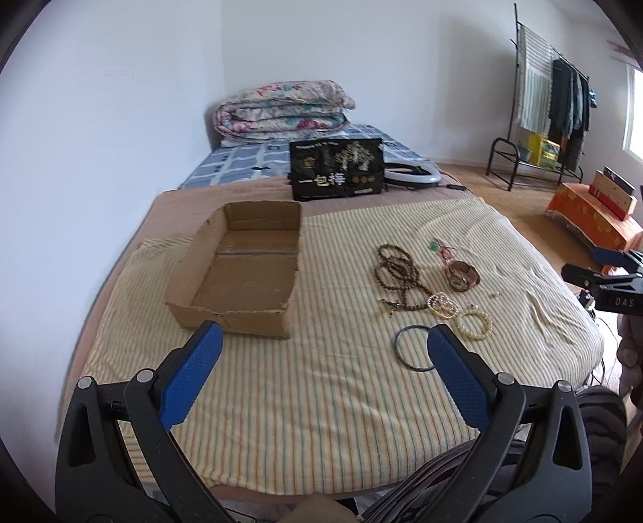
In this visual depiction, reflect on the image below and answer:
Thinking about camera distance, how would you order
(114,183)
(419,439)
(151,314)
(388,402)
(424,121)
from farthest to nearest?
(424,121)
(114,183)
(151,314)
(388,402)
(419,439)

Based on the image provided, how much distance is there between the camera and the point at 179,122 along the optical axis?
2.497ft

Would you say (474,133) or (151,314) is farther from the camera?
(474,133)

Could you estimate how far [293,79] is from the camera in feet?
4.562

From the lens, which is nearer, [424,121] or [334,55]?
[334,55]

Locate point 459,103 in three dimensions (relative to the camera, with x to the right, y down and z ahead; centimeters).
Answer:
(116.2, -127.3, 157.6)

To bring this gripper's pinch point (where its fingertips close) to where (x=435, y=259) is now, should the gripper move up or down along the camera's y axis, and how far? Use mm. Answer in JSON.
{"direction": "up", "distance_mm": 25}

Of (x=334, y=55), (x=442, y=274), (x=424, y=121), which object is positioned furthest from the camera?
(x=424, y=121)

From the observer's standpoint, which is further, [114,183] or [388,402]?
[114,183]

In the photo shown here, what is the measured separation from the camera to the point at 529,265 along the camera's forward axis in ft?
1.295

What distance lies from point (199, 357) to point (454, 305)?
353 mm

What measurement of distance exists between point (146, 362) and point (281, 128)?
121.8 centimetres

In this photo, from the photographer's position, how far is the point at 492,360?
253 millimetres

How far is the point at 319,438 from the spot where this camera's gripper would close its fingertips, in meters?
0.172

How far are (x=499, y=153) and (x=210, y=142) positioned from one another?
84.38 inches

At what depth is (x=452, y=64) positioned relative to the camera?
1354mm

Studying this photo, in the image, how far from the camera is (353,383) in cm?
25.4

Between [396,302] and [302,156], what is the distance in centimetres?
39.6

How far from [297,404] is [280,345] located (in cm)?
8.2

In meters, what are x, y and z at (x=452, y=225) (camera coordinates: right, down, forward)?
(0.293, -0.063, 0.503)

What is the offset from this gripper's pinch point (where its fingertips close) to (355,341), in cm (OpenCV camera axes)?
(4.2, 7.6, 16.8)

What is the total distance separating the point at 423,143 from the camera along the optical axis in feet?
5.912

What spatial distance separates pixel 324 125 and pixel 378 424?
1.321 metres

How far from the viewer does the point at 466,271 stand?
0.387 meters

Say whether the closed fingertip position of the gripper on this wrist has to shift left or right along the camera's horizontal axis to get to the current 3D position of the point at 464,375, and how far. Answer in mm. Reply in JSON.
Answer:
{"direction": "right", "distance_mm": 51}

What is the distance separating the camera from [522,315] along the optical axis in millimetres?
303

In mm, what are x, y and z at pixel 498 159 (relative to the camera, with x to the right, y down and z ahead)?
(1734, -923, 1857)
